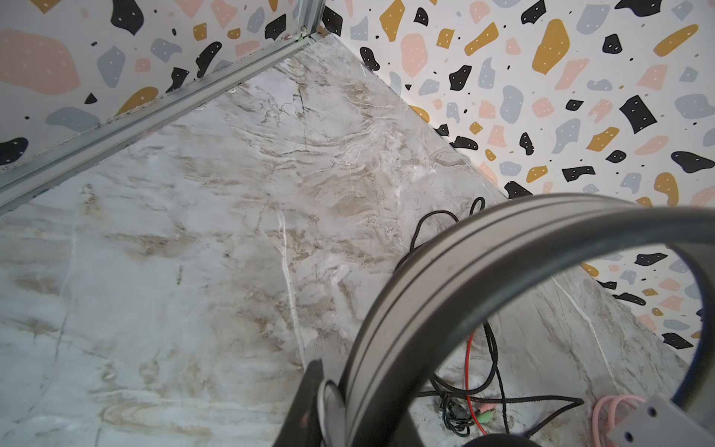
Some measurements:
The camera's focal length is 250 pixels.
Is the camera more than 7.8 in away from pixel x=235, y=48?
Yep.
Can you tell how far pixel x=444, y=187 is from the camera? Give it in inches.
About 17 in.
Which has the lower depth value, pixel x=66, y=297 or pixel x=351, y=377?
Pixel x=351, y=377.
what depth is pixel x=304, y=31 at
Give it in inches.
About 19 in.
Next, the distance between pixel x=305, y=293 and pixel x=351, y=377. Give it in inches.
About 8 in.
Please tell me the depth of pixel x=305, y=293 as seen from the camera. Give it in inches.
About 11 in.
